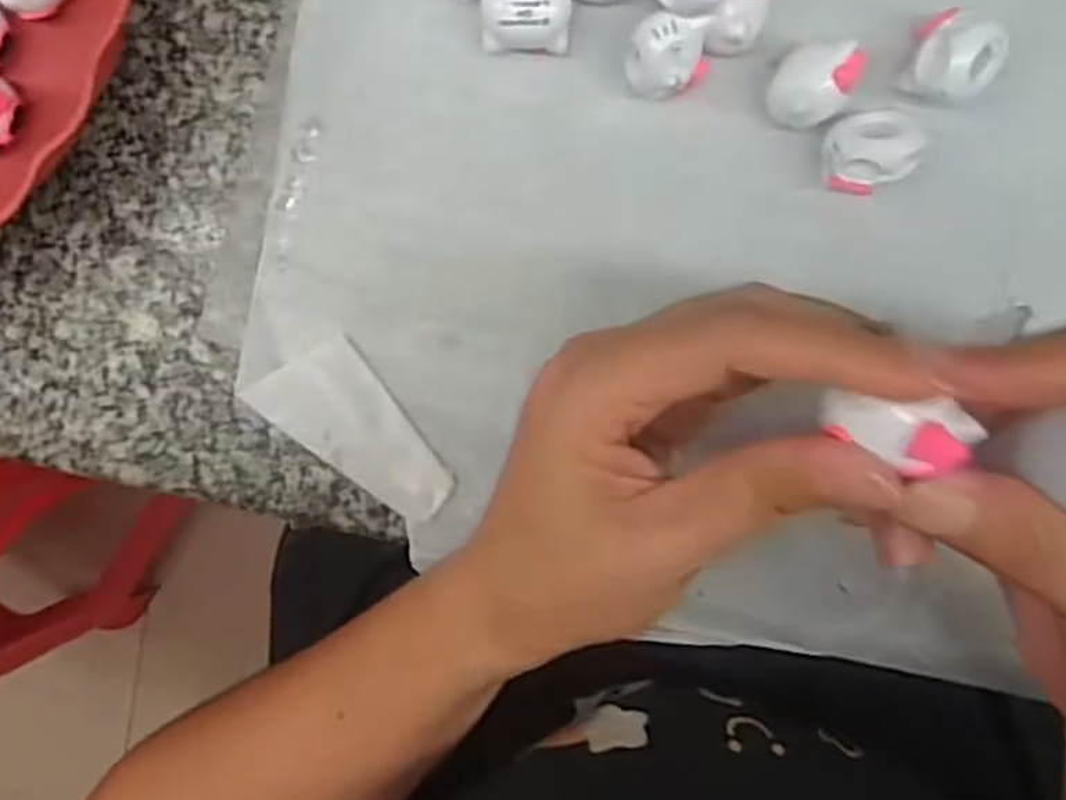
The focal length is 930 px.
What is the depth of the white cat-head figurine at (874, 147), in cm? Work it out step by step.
Opposite edges: (819, 152), (926, 152)
Actual size: about 3.0 cm
Size in the image = 926 - 819 = 107 px
Distance = focal length * actual size / size in the image = 930 * 3.0 / 107 = 26.1 cm
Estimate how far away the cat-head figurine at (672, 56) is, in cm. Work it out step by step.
Opposite edges: (660, 10), (660, 101)
Actual size: about 2.5 cm
Size in the image = 101 - 10 = 91 px
Distance = focal length * actual size / size in the image = 930 * 2.5 / 91 = 25.5 cm
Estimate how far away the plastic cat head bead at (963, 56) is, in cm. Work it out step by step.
Opposite edges: (964, 12), (932, 103)
Actual size: about 2.6 cm
Size in the image = sqrt((964 - 932)^2 + (103 - 12)^2) = 96 px
Distance = focal length * actual size / size in the image = 930 * 2.6 / 96 = 25.2 cm
